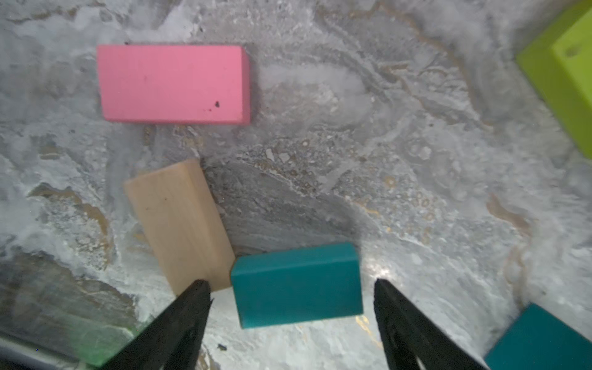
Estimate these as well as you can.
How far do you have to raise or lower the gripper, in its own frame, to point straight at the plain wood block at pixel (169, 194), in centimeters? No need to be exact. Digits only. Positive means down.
-4
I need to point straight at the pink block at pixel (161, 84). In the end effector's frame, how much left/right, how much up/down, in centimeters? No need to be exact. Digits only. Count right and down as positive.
[-6, -8]
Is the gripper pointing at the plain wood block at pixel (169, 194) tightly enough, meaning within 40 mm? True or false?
False
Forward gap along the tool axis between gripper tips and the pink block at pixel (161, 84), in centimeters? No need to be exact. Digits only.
3
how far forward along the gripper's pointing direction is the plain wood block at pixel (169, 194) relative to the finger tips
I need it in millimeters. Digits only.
16
